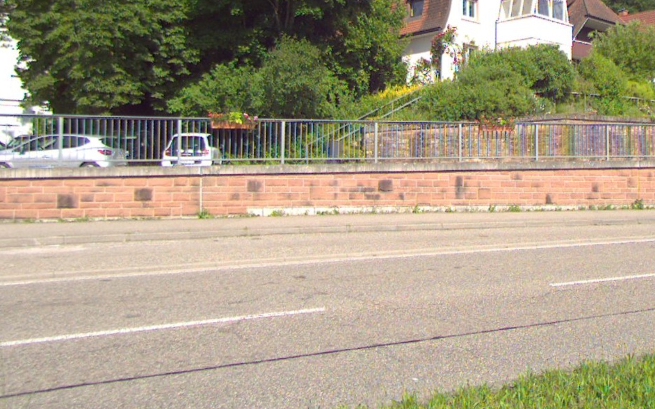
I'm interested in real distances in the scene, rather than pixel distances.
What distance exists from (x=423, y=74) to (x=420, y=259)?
20.3 metres

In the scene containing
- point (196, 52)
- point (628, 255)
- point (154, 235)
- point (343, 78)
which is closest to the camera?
point (628, 255)

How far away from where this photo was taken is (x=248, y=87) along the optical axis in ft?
81.7

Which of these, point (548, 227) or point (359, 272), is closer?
point (359, 272)

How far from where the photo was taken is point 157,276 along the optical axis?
8.80 metres

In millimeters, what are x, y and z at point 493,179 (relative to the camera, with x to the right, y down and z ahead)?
(4327, -616, 17462)

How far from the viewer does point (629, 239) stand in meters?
11.9

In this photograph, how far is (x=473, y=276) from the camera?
27.8 feet

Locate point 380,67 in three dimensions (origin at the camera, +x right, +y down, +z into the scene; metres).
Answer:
(2.42, -5.95, 30.40)

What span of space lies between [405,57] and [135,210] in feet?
75.2

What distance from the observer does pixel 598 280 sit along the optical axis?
7.94 metres

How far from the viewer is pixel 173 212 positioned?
15183 mm

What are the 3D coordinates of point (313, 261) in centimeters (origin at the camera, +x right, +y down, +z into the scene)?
(-17, 75, 963)

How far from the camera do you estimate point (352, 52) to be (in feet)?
96.4

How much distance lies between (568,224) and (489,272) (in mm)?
6118

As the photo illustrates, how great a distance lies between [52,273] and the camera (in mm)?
8844

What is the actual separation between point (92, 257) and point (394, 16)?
78.0 ft

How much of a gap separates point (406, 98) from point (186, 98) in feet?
29.4

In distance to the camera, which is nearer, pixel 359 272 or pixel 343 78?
pixel 359 272

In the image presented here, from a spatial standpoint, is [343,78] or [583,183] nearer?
[583,183]

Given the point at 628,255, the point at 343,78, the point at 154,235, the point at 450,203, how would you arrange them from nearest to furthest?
the point at 628,255, the point at 154,235, the point at 450,203, the point at 343,78

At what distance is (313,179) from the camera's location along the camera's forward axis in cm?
1616

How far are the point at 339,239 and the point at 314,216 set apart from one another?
8.36ft
